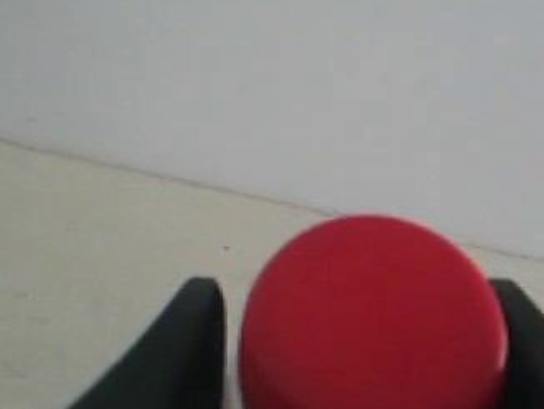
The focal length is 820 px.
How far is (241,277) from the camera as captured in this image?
1.263ft

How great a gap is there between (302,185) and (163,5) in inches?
5.04

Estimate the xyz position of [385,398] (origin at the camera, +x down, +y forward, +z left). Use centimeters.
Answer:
(2.0, 8.9, -1.2)

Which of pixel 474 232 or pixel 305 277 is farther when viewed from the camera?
pixel 474 232

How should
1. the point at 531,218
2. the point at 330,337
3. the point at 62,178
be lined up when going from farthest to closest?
the point at 531,218, the point at 62,178, the point at 330,337

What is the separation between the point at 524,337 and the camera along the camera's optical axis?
9.8 centimetres

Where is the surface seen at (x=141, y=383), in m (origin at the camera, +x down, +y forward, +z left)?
(0.018, 0.090, 0.013)

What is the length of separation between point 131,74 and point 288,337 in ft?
0.909

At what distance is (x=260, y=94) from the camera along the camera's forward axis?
1.205 feet

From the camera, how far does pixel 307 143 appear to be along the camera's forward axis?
394mm

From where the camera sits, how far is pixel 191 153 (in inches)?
15.48

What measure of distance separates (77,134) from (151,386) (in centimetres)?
30.2

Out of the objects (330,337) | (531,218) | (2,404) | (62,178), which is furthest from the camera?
(531,218)

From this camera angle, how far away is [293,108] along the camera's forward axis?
37.5 cm

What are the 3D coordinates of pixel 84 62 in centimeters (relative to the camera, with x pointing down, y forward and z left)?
(-5.9, 34.7, 7.7)

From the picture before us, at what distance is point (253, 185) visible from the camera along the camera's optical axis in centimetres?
41.5

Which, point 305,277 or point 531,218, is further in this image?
point 531,218

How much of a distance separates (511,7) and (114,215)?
19.6 cm

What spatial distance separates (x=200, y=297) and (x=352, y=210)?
1.088 ft

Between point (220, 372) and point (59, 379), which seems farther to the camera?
point (59, 379)

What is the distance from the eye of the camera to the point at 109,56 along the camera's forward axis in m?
0.345

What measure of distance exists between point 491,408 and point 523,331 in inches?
0.51

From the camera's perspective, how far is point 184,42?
0.342 metres
